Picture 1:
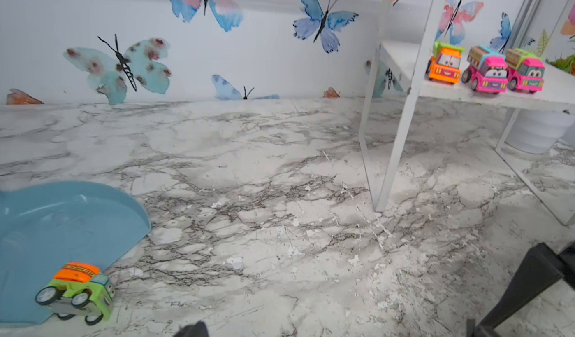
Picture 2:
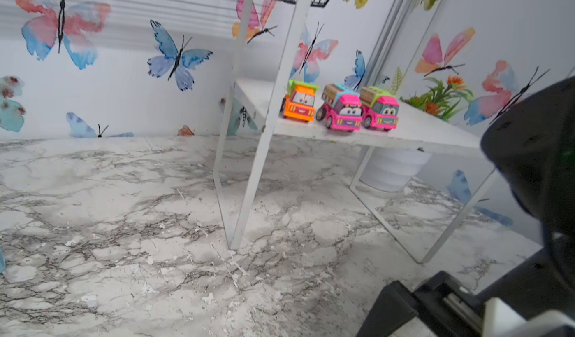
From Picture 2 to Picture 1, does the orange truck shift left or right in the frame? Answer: right
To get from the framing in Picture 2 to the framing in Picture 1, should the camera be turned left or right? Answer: left
